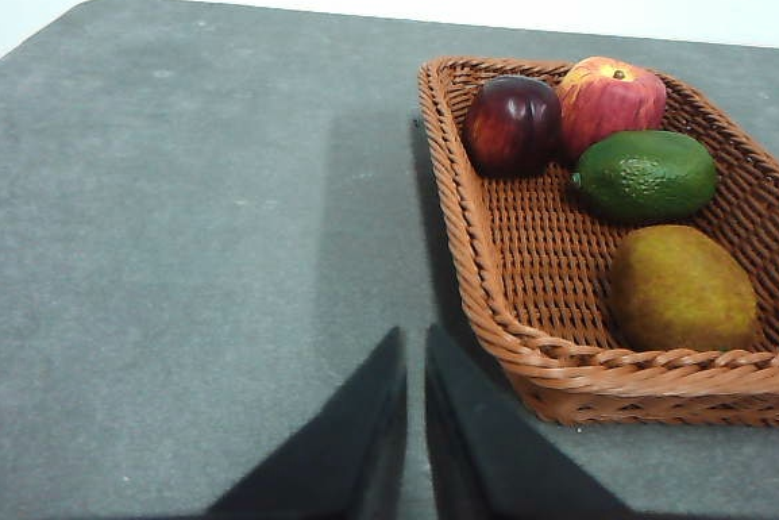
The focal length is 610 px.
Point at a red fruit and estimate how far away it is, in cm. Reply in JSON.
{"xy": [609, 100], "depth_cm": 37.7}
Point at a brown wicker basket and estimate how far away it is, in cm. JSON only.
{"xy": [515, 332], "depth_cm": 20.7}
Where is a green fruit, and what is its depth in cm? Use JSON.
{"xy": [648, 174], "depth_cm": 33.9}
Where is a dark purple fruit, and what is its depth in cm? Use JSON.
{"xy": [511, 122], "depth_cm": 37.0}
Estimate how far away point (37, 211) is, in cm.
33.6
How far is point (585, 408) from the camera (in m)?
0.24
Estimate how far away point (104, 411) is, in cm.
23.6
